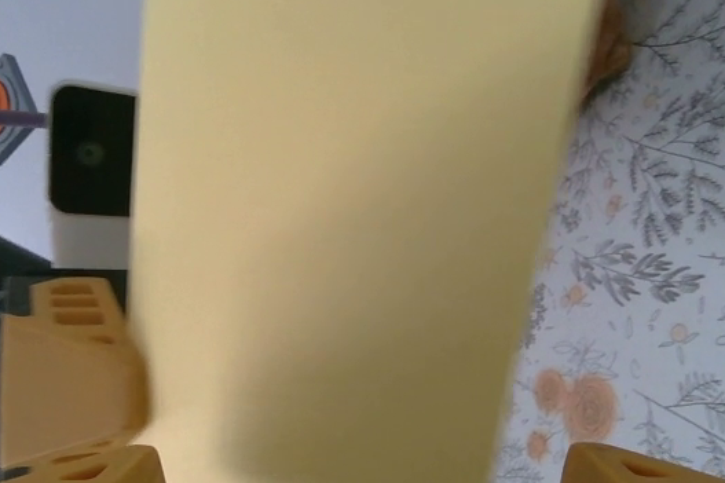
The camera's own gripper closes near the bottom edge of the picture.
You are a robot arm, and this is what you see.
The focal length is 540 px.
Which way must you shift to be aligned with the leaf-print cloth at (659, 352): left or right? right
After a 7 centimeters push forward along its pointing axis, is the end effector still shy of the leaf-print cloth? yep
